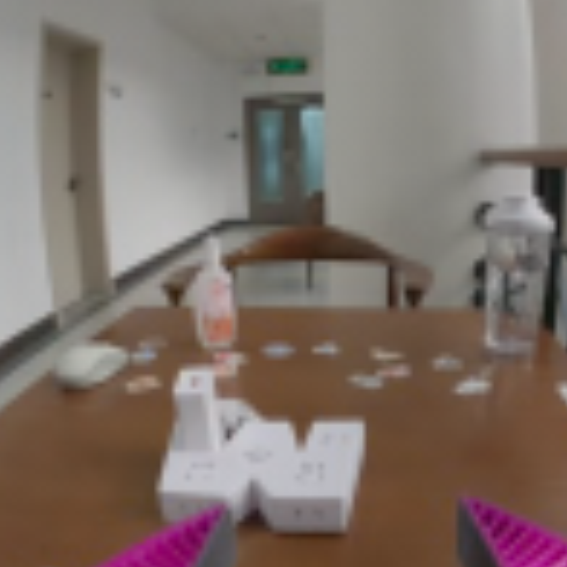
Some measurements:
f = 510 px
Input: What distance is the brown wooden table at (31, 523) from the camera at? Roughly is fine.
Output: ~32cm
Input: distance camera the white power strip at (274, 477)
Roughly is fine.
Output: ~34cm
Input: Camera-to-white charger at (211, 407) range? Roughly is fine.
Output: ~37cm
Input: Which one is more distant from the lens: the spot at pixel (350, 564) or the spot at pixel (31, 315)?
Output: The spot at pixel (31, 315)
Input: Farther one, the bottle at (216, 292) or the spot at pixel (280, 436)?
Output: The bottle at (216, 292)
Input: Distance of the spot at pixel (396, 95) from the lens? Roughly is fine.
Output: ~161cm
